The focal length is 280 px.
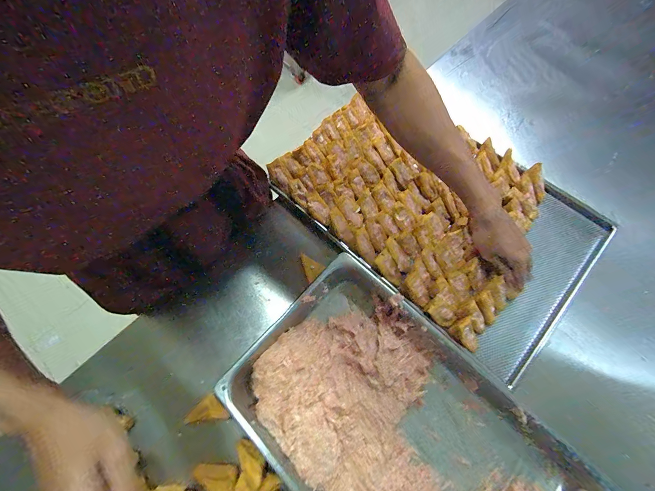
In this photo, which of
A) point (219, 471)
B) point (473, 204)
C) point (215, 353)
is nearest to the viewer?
point (473, 204)

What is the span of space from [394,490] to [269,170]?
0.609 metres

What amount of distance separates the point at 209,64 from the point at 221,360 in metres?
0.492

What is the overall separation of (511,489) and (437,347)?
0.738 feet

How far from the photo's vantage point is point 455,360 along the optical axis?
49.4 centimetres

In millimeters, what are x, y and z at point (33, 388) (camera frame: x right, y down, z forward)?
(-294, 143, 279)

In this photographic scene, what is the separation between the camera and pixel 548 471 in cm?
43.1

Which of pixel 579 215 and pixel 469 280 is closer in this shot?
pixel 469 280

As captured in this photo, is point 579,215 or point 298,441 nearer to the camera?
point 298,441

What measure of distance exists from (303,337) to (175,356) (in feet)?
0.866

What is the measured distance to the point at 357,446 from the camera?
17.35 inches

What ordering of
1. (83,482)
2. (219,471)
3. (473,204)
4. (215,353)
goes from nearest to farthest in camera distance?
(83,482) < (473,204) < (219,471) < (215,353)

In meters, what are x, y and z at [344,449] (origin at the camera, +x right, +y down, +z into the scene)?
(0.027, 0.321, 0.440)

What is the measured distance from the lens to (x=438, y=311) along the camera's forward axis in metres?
0.489

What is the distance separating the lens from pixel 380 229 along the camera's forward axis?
567 mm

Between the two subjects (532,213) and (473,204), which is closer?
(473,204)

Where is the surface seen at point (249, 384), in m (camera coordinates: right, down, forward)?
(-0.138, 0.244, 0.492)

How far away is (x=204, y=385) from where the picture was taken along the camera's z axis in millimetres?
528

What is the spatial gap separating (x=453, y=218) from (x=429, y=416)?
1.251 feet

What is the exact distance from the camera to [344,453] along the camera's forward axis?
1.439 feet

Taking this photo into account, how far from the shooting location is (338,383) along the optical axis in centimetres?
47.5

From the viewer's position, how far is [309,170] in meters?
0.607

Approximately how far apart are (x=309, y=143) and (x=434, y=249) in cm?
35.6
